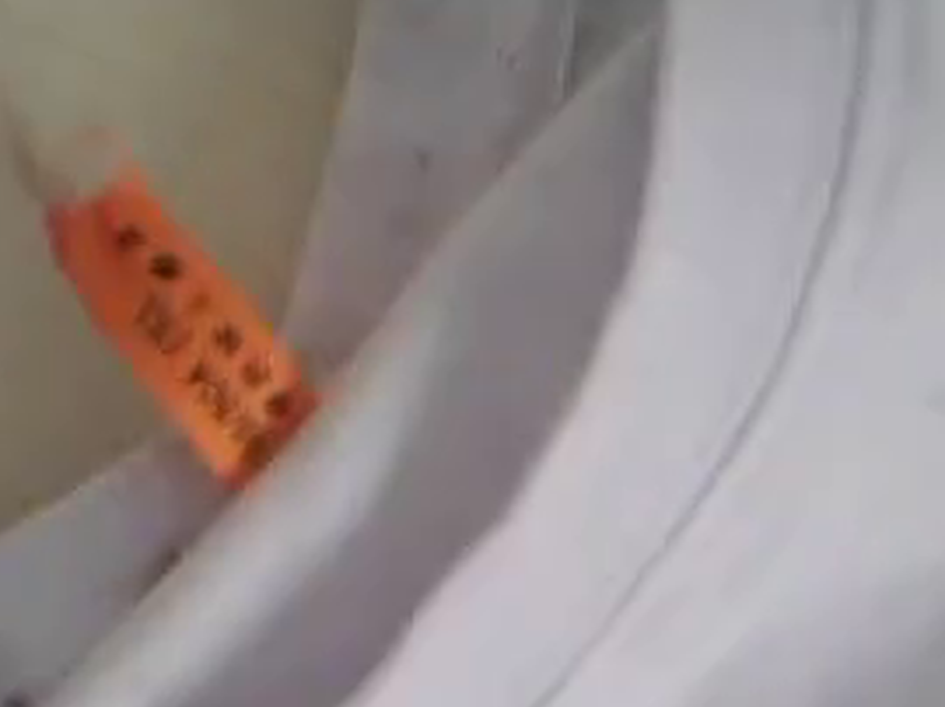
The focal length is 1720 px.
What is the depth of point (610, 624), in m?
0.190
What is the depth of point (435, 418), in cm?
19.1
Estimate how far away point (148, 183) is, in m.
0.200
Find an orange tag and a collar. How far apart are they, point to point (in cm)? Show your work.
Orange tag: pixel (180, 334), depth ≈ 18.0 cm
Collar: pixel (764, 260), depth ≈ 18.7 cm
Offset in the image plane ≈ 6.3 cm
Depth offset = 18.7 − 18.0 = 0.7 cm
Distance = √(offset in the image plane² + depth offset²) = √(6.3² + 0.7²) = 6.3 cm
